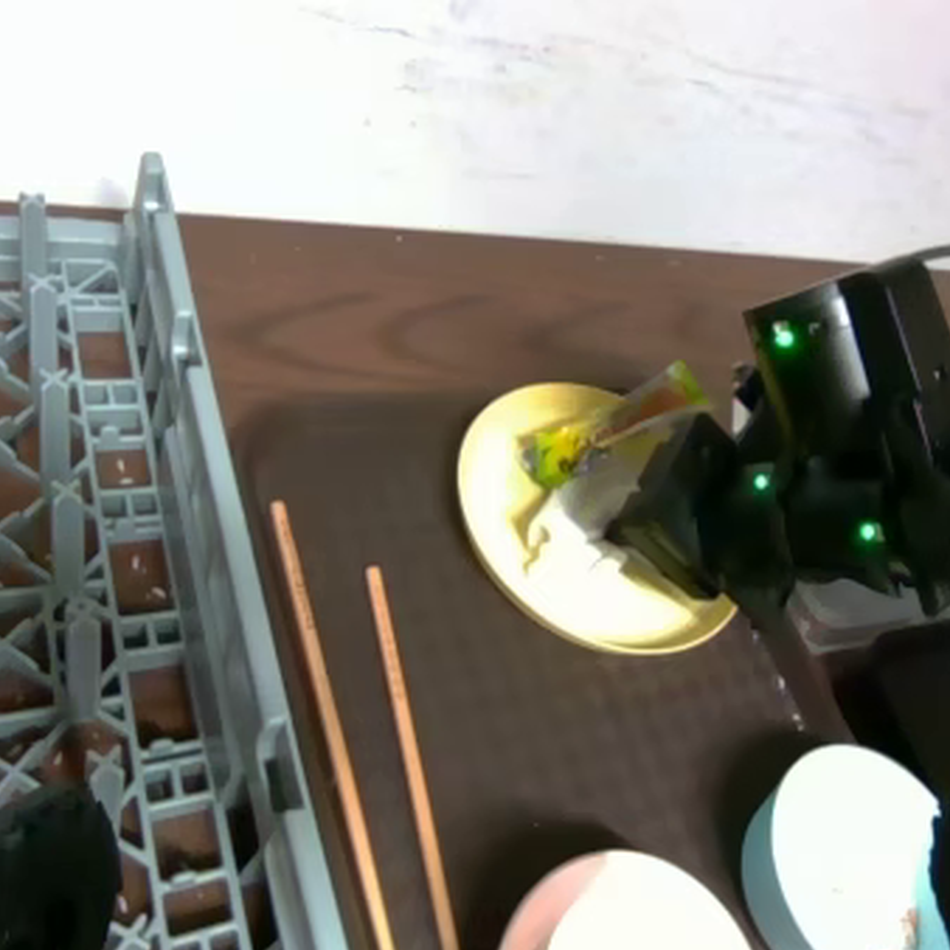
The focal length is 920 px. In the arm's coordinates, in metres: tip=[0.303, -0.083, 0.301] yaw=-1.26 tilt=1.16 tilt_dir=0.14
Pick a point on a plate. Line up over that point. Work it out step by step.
Plate: at (614, 608)
Spot straight below the gripper: below the picture
Offset right in the picture ≈ 0.178 m
Offset up in the picture ≈ 0.241 m
Picture right, in the arm's axes = (cos(yaw), sin(yaw)) = (cos(-1.26), sin(-1.26)) = (0.306, -0.952)
Picture up, in the arm's axes = (-sin(yaw), cos(yaw)) = (0.952, 0.306)
Move = offset right * picture right + offset up * picture up = 0.178 * (0.306, -0.952) + 0.241 * (0.952, 0.306) = (0.284, -0.096) m
Goal = tip + move = (0.303, -0.083) + (0.284, -0.096) = (0.587, -0.179) m
Distance to move = sqrt(0.284^2 + (-0.096)^2) = 0.300 m
Lined up to begin with (within 0.02 m)? 0.300 >= 0.02, so no
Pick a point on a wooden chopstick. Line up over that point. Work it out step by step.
Wooden chopstick: at (276, 507)
Spot straight below the gripper: below the picture
Offset right in the picture ≈ -0.013 m
Offset up in the picture ≈ 0.254 m
Picture right, in the arm's axes = (cos(yaw), sin(yaw)) = (cos(-1.26), sin(-1.26)) = (0.306, -0.952)
Picture up, in the arm's axes = (-sin(yaw), cos(yaw)) = (0.952, 0.306)
Move = offset right * picture right + offset up * picture up = -0.013 * (0.306, -0.952) + 0.254 * (0.952, 0.306) = (0.238, 0.090) m
Goal = tip + move = (0.303, -0.083) + (0.238, 0.090) = (0.541, 0.007) m
Distance to move = sqrt(0.238^2 + 0.090^2) = 0.254 m
Lined up to begin with (within 0.02 m)? 0.254 >= 0.02, so no
